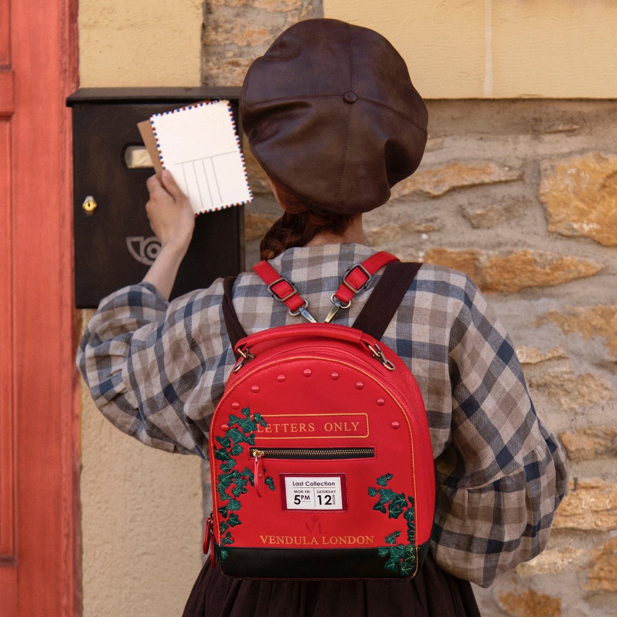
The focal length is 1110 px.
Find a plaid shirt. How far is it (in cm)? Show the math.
Pixel: (424, 331)
Edge pixels: (98, 309), (565, 460)
Size in the image = sqrt((565 - 98)**2 + (460 - 309)**2) = 491 px
True size ~ 64.2 cm
Depth = focal length * true size / size in the image = 1110 * 64.2 / 491 = 145.1 cm
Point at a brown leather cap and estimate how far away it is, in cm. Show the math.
Pixel: (334, 116)
Edge pixels: (283, 33), (384, 201)
Size in the image = sqrt((384 - 283)**2 + (201 - 33)**2) = 196 px
True size ~ 24.9 cm
Depth = focal length * true size / size in the image = 1110 * 24.9 / 196 = 141.0 cm
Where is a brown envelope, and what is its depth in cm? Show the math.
Pixel: (150, 145)
Edge pixels: (143, 121), (161, 181)
Size in the image = sqrt((161 - 143)**2 + (181 - 121)**2) = 63 px
True size ~ 9.6 cm
Depth = focal length * true size / size in the image = 1110 * 9.6 / 63 = 169.1 cm
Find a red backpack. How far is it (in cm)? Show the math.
Pixel: (322, 443)
Edge pixels: (309, 579), (346, 271)
Size in the image = sqrt((346 - 309)**2 + (579 - 271)**2) = 310 px
True size ~ 38.3 cm
Depth = focal length * true size / size in the image = 1110 * 38.3 / 310 = 137.1 cm
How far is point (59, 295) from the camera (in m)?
1.961
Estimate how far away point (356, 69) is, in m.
1.413
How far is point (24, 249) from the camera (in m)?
1.969
